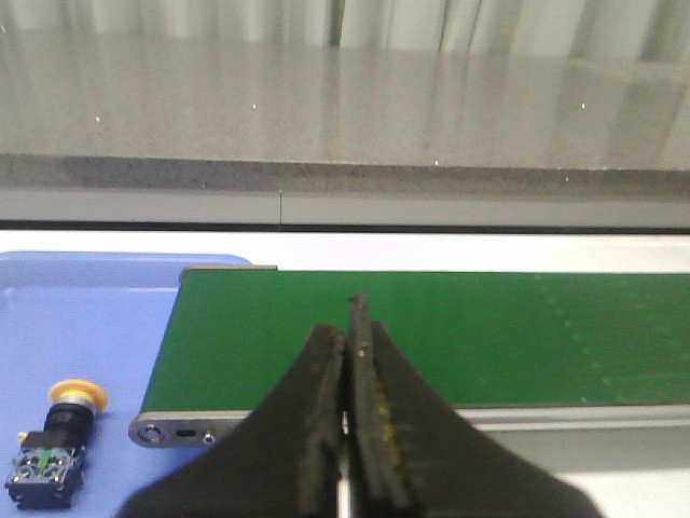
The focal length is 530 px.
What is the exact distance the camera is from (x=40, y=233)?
590 mm

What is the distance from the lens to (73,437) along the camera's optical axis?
0.338m

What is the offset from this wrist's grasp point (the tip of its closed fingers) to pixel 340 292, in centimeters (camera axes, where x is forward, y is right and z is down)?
(31.4, -0.4, 1.2)

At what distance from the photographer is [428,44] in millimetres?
1152

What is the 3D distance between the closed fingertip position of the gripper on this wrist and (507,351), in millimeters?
297

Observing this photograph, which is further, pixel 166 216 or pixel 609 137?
pixel 609 137

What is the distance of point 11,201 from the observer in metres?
0.578

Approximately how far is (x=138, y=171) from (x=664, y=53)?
1184 millimetres

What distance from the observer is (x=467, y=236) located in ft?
2.176

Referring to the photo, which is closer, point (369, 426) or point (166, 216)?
point (369, 426)

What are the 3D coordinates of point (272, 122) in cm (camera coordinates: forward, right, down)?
(68.9, -9.5, -14.9)

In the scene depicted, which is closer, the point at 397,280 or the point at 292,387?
the point at 292,387

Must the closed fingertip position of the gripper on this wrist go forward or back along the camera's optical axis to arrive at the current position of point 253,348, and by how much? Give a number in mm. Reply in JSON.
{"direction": "forward", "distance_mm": 255}

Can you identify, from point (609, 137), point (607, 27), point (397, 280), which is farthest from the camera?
point (607, 27)

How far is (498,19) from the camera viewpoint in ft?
3.771

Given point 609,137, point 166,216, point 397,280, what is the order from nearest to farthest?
point 397,280
point 166,216
point 609,137

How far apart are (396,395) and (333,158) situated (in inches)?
21.17

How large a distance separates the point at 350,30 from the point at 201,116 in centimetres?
55.3

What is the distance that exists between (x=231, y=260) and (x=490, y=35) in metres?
0.907

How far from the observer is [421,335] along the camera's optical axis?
0.394 m

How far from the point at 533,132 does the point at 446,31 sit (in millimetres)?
510

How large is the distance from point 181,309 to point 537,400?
0.258m

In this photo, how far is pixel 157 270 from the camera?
51.0 cm

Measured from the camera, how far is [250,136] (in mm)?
640

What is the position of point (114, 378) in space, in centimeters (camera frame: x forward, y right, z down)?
(42.3, -18.2, 11.1)

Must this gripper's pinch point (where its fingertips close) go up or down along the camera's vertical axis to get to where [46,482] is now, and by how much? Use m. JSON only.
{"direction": "down", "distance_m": 0.109}

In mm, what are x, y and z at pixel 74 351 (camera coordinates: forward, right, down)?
(444, -224, 94)
